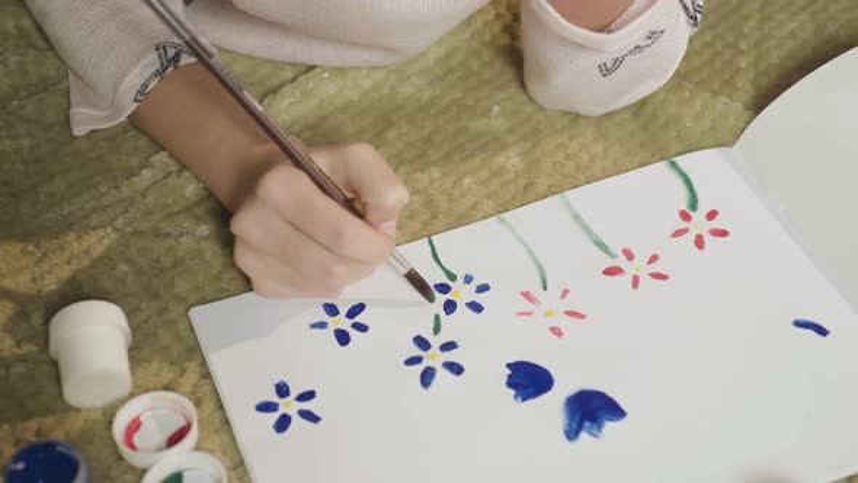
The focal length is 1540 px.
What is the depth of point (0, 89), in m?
0.697
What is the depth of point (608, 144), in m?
0.692
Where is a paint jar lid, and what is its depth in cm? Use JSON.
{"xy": [154, 428], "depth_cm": 57.9}
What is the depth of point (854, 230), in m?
0.659
